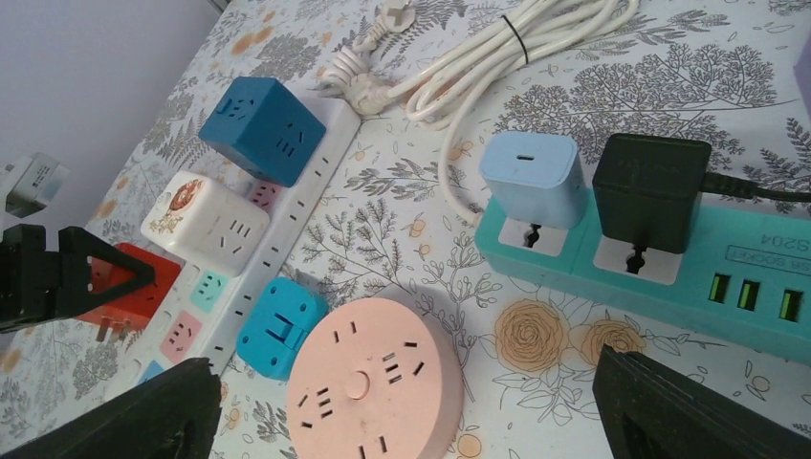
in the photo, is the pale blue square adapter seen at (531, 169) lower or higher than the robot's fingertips higher
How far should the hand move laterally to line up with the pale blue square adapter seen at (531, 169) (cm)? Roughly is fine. 5 centimetres to the right
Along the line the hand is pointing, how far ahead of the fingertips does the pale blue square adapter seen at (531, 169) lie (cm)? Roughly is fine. 11 centimetres
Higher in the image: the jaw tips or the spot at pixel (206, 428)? the jaw tips
